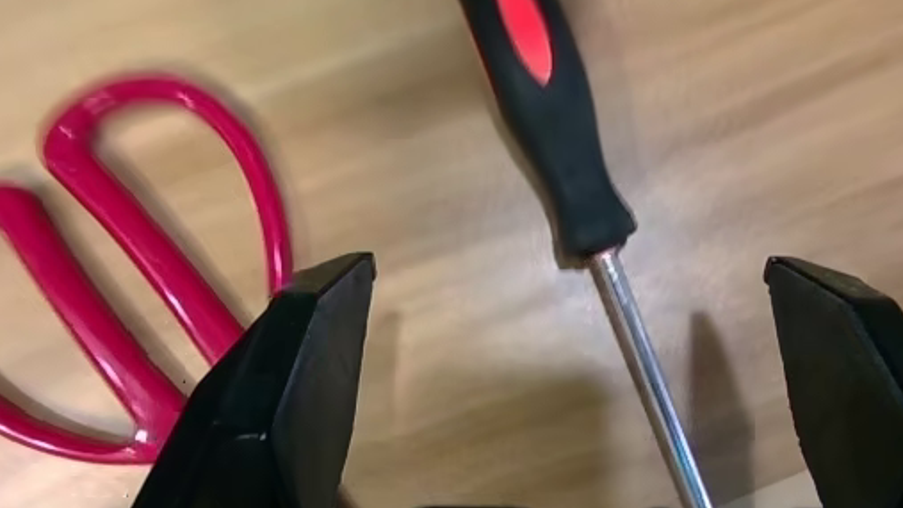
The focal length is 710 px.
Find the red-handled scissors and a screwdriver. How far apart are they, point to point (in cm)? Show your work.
Red-handled scissors: at (148, 396), depth ~ 16.8 cm
Screwdriver: at (517, 22), depth ~ 16.2 cm
Difference across the image ~ 12.5 cm
Depth difference = 16.8 - 16.2 = 0.6 cm
Total distance = sqrt(difference across the image**2 + depth difference**2) = sqrt(12.5**2 + 0.6**2) = 12.5 cm
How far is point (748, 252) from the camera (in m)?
0.17
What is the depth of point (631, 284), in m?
0.17
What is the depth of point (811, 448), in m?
0.11
